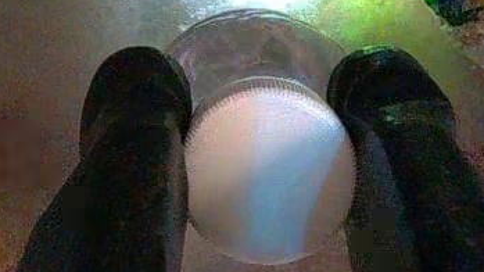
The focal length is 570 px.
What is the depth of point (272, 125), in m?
0.082
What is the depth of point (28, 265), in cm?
6.2
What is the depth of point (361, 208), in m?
0.082
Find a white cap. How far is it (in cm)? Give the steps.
Position in the image: (271, 165)
Endpoints: (271, 78), (271, 262)
Size in pixels = 262 - 78 = 184 px
True size ~ 2.7 cm
Depth = focal length * true size / size in pixels = 570 * 2.7 / 184 = 8.4 cm
